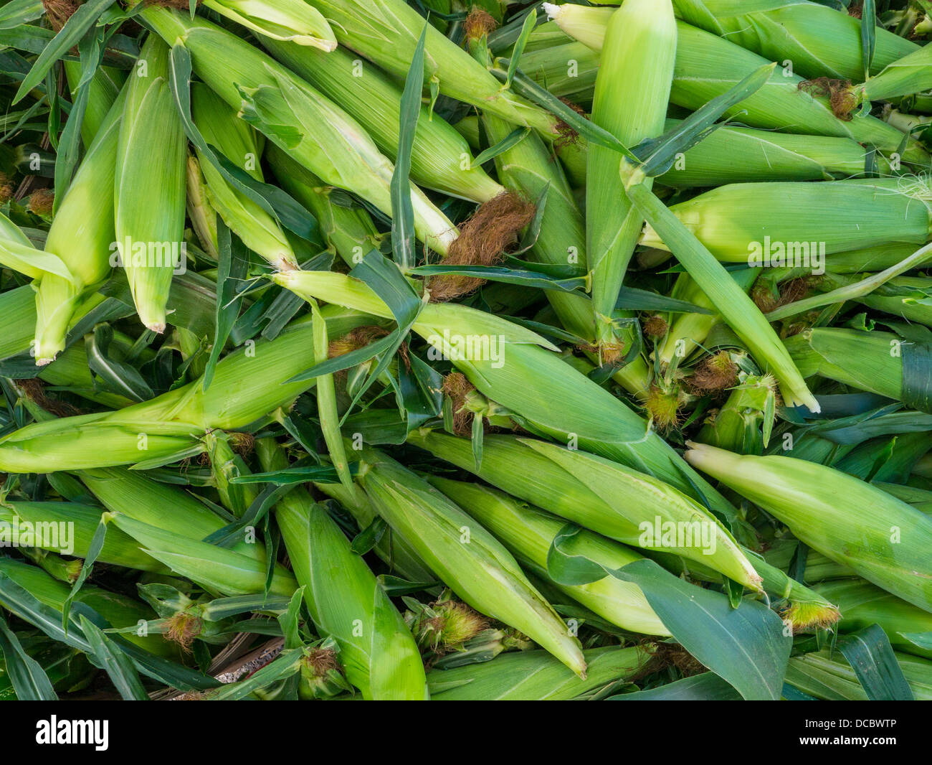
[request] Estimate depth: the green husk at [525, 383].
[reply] 53.4 centimeters.
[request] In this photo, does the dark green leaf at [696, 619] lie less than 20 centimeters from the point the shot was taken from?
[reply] No.
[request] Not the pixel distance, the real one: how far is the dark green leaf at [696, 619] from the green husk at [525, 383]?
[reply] 14.1 centimeters.
